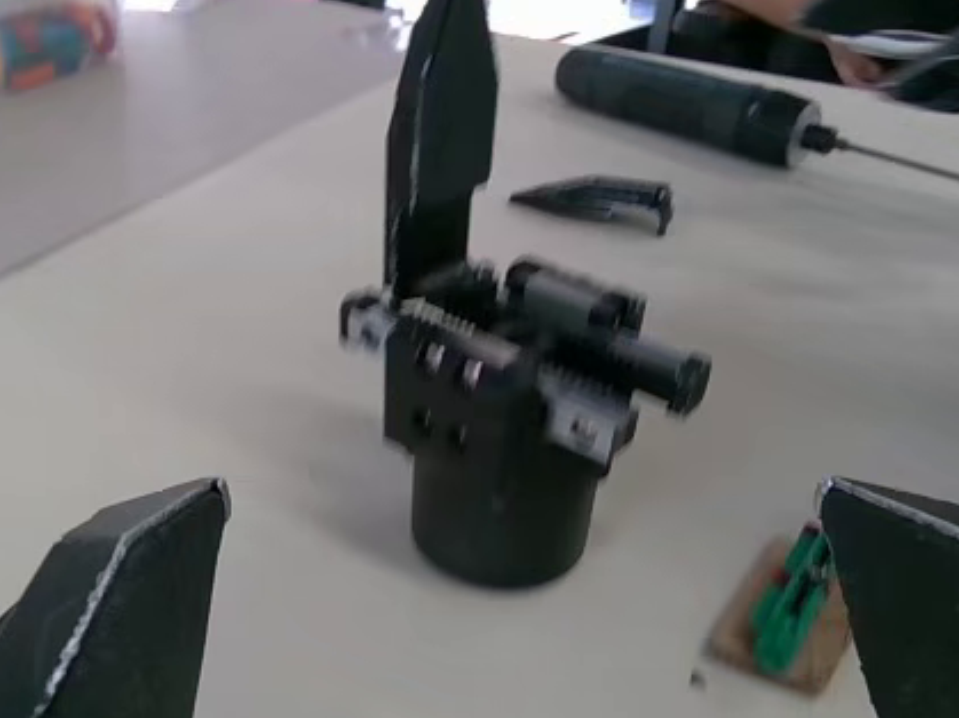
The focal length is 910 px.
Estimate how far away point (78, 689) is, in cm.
6.5
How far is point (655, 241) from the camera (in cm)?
40.5
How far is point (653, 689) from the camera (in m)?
0.202
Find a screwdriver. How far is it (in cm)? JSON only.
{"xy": [754, 122], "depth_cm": 49.2}
